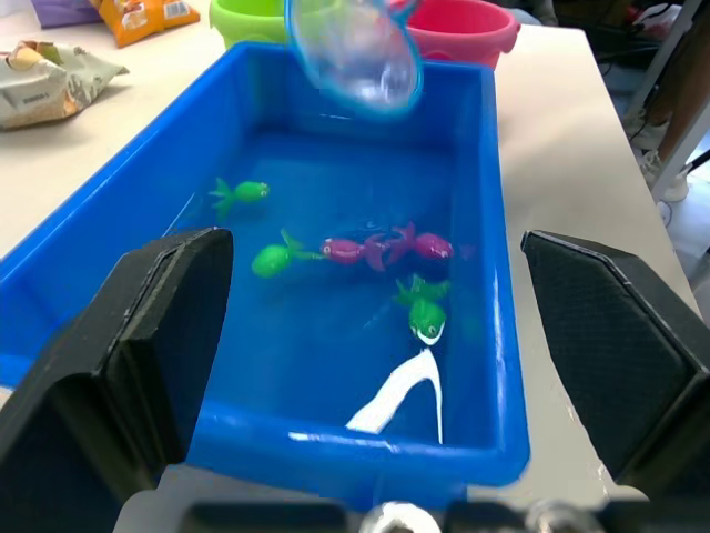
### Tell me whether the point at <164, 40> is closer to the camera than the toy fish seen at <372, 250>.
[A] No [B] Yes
A

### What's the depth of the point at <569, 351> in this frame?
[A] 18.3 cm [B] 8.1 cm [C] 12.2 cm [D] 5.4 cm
B

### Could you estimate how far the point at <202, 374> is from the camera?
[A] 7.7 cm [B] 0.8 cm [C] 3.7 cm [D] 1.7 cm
A

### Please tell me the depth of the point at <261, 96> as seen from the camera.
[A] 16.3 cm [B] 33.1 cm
B

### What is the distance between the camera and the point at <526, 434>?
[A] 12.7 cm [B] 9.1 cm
A

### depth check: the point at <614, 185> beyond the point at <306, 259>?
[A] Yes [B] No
A

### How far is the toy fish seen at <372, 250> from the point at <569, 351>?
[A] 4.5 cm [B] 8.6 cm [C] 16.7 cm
C

